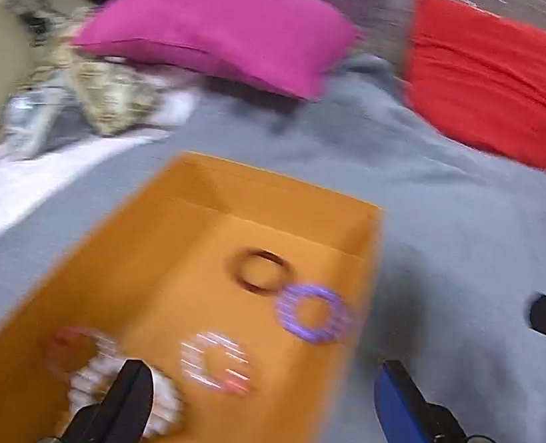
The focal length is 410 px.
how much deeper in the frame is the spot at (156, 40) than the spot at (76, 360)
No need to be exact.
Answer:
262 millimetres
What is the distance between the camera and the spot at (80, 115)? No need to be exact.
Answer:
561 millimetres
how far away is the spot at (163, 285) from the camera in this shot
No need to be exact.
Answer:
329 millimetres
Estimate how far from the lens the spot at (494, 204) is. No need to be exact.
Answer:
529 millimetres
